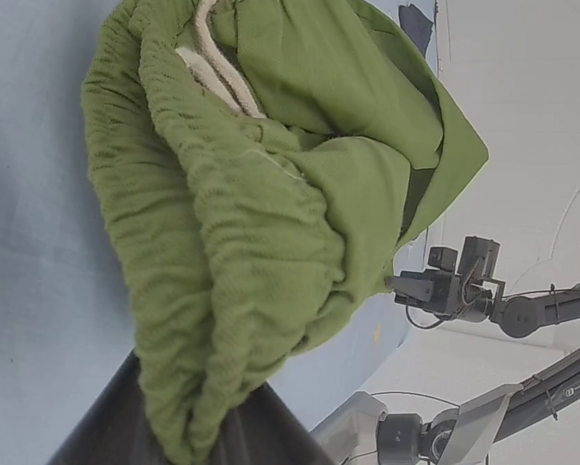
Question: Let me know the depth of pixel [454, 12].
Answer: 986 mm.

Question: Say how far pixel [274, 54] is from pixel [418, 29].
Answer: 642 mm.

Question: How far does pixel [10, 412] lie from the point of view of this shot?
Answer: 102 mm.

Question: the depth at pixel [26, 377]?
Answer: 107 mm.

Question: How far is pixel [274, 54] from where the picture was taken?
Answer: 142 mm.

